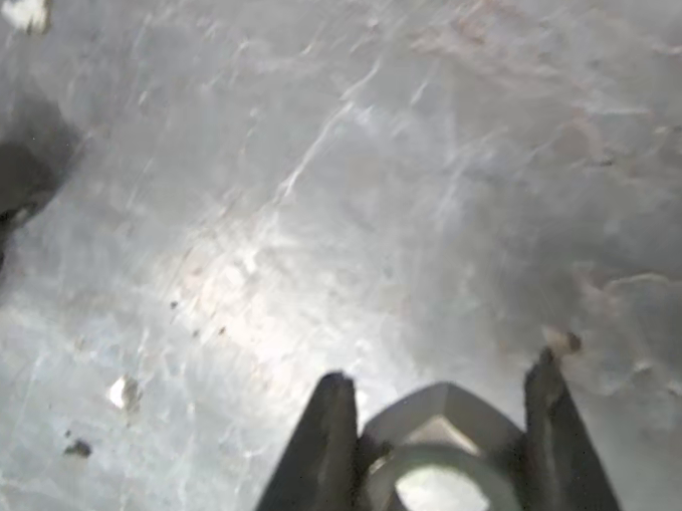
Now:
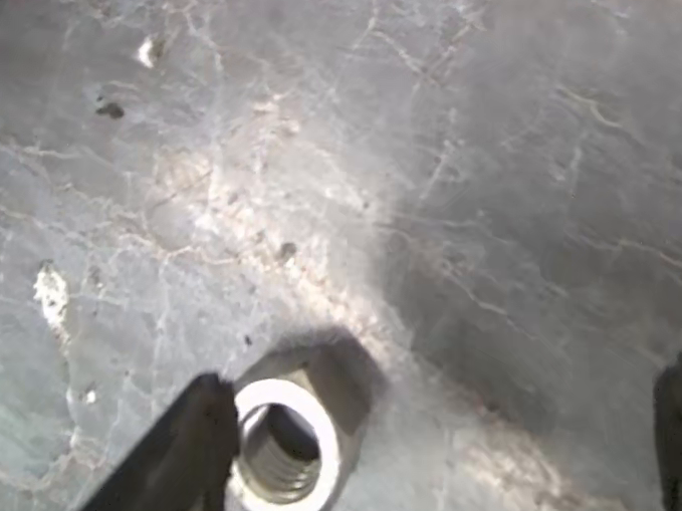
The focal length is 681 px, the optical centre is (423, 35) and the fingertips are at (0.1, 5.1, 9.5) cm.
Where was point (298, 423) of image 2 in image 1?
out of view
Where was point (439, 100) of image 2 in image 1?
[401, 477]
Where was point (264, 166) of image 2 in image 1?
out of view
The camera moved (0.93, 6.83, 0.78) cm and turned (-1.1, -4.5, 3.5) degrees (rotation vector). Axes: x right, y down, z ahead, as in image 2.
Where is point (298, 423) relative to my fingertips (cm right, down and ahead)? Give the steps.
Same point in image 1: out of view, so can't triangulate
Depth ≈ 13.2 cm
Right of the camera ≈ -2.4 cm
Down from the camera ≈ 7.0 cm
Offset = (right, down, depth) - fingertips = (-2.4, 7.0, 13.2) - (0.1, 5.1, 9.5) = (-2.5, 1.9, 3.7) cm
Between the fingers? no
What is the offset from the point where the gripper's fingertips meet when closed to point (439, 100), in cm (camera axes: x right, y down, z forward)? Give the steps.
Same point in image 1: (401, 477)
Lens distortion: small
Corrected for the turn = (401, 477) rotated by (1.1, 4.5, -3.5) degrees = (481, 458)
Parallax in y = 458 - 100 = 358 px
Pixels from centre = 458 - 35 = 423 px
Depth = (focal length · move down - pixels from centre · move ahead) / parallax = (681 · 6.83 - 423 · 0.78) / 358 = (4651.23 - 329.94) / 358 = 4321.29 / 358 = 12.1 cm
Right of the camera = (x - centre x) · depth / focal length = (439 - 423) · 12.1 / 681 = 0.3 cm
Down from the camera = (y - centre y) · depth / focal length = (100 - 35) · 12.1 / 681 = 1.2 cm
Offset = (right, down, depth) - fingertips = (0.3, 1.2, 12.1) - (0.1, 5.1, 9.5) = (0.2, -3.9, 2.6) cm
Between the fingers? no
